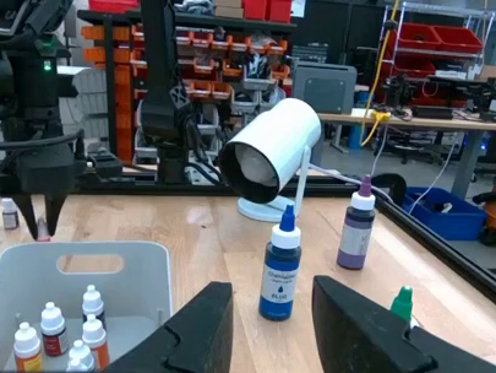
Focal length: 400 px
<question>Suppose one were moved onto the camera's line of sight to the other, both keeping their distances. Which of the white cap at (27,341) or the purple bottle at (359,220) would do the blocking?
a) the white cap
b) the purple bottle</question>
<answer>a</answer>
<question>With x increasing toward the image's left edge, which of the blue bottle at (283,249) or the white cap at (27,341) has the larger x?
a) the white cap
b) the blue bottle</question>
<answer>a</answer>
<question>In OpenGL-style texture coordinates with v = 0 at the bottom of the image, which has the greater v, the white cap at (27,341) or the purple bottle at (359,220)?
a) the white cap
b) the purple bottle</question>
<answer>b</answer>
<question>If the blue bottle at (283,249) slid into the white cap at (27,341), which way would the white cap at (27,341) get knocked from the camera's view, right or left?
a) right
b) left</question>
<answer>b</answer>
